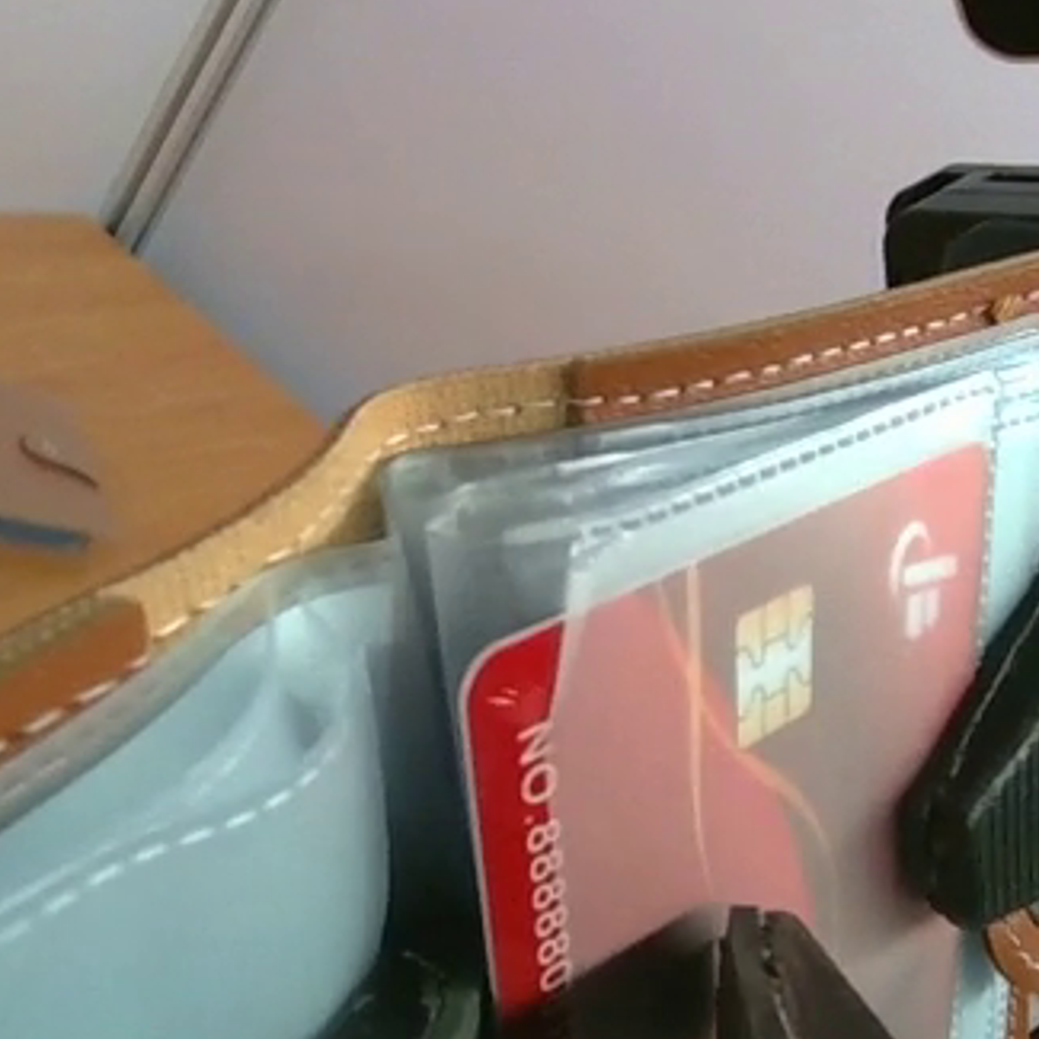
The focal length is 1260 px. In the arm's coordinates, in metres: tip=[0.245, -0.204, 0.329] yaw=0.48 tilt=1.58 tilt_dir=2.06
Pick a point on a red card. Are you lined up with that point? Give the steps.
Red card: pixel (743, 717)
Where the gripper would land if lowered straight down: (609, 977)
Error right in the picture ≈ -0.005 m, after correcting for the viewing angle (in raw pixels, the point is right of the landing spot)
Error up in the picture ≈ 0.004 m
Picture right, in the arm's axes = (cos(yaw), sin(yaw)) = (cos(0.48), sin(0.48)) = (0.887, 0.462)
Picture up, in the arm's axes = (-sin(yaw), cos(yaw)) = (-0.462, 0.887)
Move = error right · picture right + error up · picture up = -0.005 · (0.887, 0.462) + 0.004 · (-0.462, 0.887) = (-0.006, 0.001) m
New position = tip + move = (0.245, -0.204) + (-0.006, 0.001) = (0.239, -0.203) m
Distance to move = √((-0.006)² + 0.001²) = 0.006 m
Lined up (within 0.02 m)? 0.006 < 0.02, so yes
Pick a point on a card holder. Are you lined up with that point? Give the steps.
Card holder: pixel (238, 855)
Where the gripper would land if lowered straight down: (609, 977)
Error right in the picture ≈ -0.033 m
Error up in the picture ≈ -0.021 m, after correcting for the viewing angle (in raw pixels, the point is above the landing spot)
Picture right, in the arm's axes = (cos(yaw), sin(yaw)) = (cos(0.48), sin(0.48)) = (0.887, 0.462)
Picture up, in the arm's axes = (-sin(yaw), cos(yaw)) = (-0.462, 0.887)
Move = error right · picture right + error up · picture up = -0.033 · (0.887, 0.462) + (-0.021) · (-0.462, 0.887) = (-0.020, -0.034) m
New position = tip + move = (0.245, -0.204) + (-0.020, -0.034) = (0.225, -0.238) m
Distance to move = √((-0.020)² + (-0.034)²) = 0.039 m
Lined up (within 0.02 m)? 0.039 ≥ 0.02, so no
